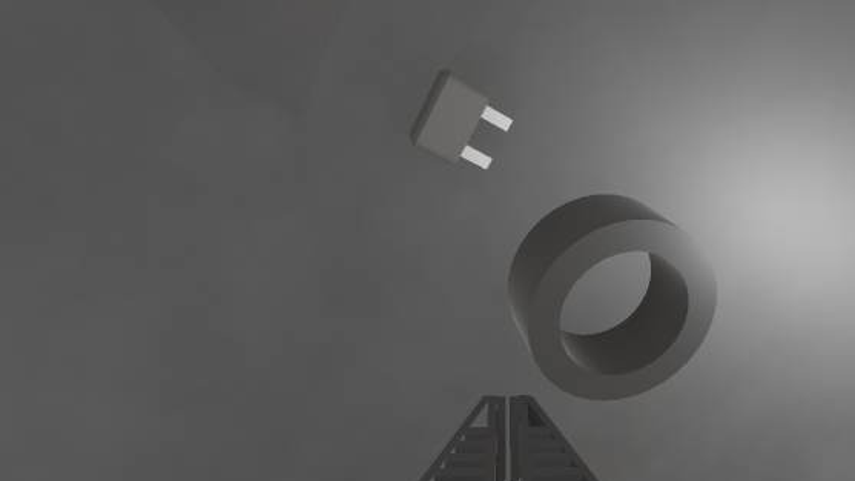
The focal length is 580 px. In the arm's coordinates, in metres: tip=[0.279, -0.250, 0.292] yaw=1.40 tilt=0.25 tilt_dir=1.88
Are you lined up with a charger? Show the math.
Charger: at (453, 120)
Where the gripper would land: (419, 175)
Error right in the image ≈ 0.016 m
Error up in the image ≈ 0.031 m
Image right, in the arm's axes = (cos(yaw), sin(yaw)) = (cos(1.40), sin(1.40)) = (0.170, 0.985)
Image up, in the arm's axes = (-sin(yaw), cos(yaw)) = (-0.985, 0.170)
Move = error right * image right + error up * image up = 0.016 * (0.170, 0.985) + 0.031 * (-0.985, 0.170) = (-0.028, 0.021) m
New position = tip + move = (0.279, -0.250) + (-0.028, 0.021) = (0.251, -0.229) m
Length of the move = sqrt((-0.028)^2 + 0.021^2) = 0.035 m
Lined up (within 0.02 m)? 0.035 >= 0.02, so no
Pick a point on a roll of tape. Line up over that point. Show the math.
Roll of tape: at (645, 331)
Where the gripper would land: (419, 175)
Error right in the image ≈ 0.130 m
Error up in the image ≈ -0.099 m
Image right, in the arm's axes = (cos(yaw), sin(yaw)) = (cos(1.40), sin(1.40)) = (0.170, 0.985)
Image up, in the arm's axes = (-sin(yaw), cos(yaw)) = (-0.985, 0.170)
Move = error right * image right + error up * image up = 0.130 * (0.170, 0.985) + (-0.099) * (-0.985, 0.170) = (0.120, 0.111) m
New position = tip + move = (0.279, -0.250) + (0.120, 0.111) = (0.399, -0.139) m
Length of the move = sqrt(0.120^2 + 0.111^2) = 0.163 m
Lined up before moving (within 0.02 m)? 0.163 >= 0.02, so no
